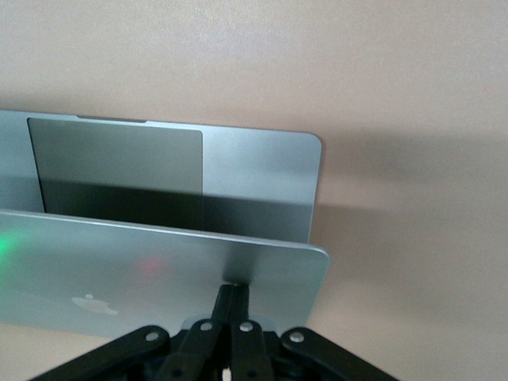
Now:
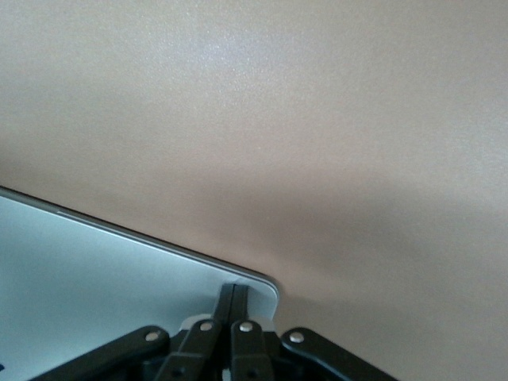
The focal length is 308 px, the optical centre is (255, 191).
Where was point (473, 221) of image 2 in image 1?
[461, 44]
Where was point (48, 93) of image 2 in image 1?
[116, 34]
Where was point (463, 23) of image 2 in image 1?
out of view
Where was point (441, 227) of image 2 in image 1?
[436, 57]
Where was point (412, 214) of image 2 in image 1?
[410, 53]
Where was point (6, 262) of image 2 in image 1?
[121, 169]
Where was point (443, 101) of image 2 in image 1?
out of view
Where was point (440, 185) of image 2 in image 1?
[429, 22]
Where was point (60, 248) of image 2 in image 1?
[155, 149]
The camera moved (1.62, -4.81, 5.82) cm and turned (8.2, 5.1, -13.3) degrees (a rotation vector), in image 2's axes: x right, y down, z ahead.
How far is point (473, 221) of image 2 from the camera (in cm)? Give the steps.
In image 1: (461, 44)
Lens distortion: small
With the camera's turn undone = (461, 44) rotated by (-8.2, -5.1, 13.3) degrees = (436, 143)
Disparity in y = 143 − 221 = -78 px
Pixels from centre = 143 − 191 = -48 px
Depth = (focal length × move down − pixels from centre × move ahead) ÷ disparity = (308 × (-4.81) − (-48) × 5.82) ÷ (-78) = (-1481.48 − (-279.36)) ÷ (-78) = -1202.12 ÷ (-78) = 15.4 cm
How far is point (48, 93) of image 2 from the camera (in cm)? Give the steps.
In image 1: (116, 34)
Lens distortion: small
With the camera's turn undone = (116, 34) rotated by (-8.2, -5.1, 13.3) degrees = (127, 52)
Disparity in x = 127 − 48 = 79 px
Pixels from centre = 127 − 255 = -128 px
Depth = (focal length × move right − pixels from centre × move ahead) ÷ disparity = (308 × 1.62 − (-128) × 5.82) ÷ 79 = (498.96 − (-744.96)) ÷ 79 = 1243.92 ÷ 79 = 15.7 cm
